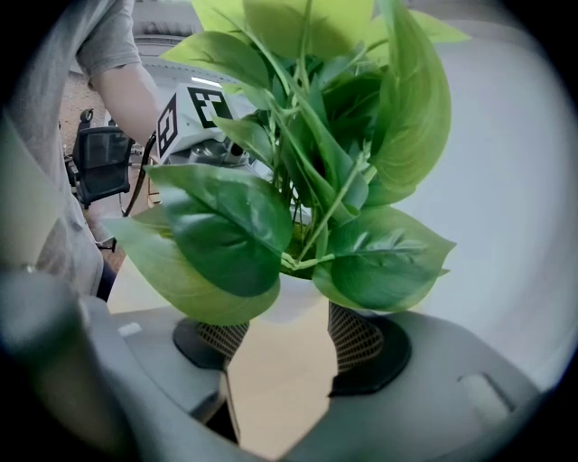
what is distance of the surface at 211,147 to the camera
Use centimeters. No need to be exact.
12
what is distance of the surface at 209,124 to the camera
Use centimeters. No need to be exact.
10
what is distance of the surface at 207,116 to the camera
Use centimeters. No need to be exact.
10
